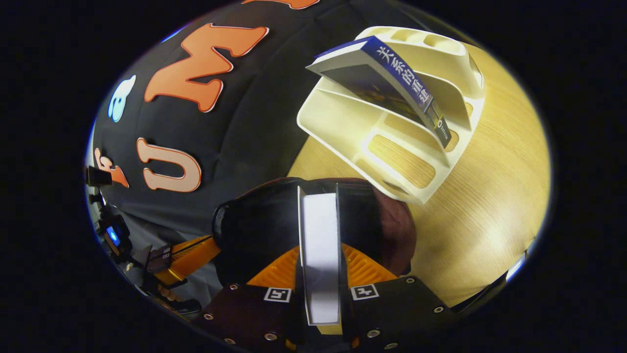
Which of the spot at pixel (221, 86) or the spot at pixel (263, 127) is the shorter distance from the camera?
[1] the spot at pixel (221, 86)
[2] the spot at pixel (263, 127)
1
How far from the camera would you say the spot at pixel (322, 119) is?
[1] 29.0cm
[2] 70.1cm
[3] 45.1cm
1
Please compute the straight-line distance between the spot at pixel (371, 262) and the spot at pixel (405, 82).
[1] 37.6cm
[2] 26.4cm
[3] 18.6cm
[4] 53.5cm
3
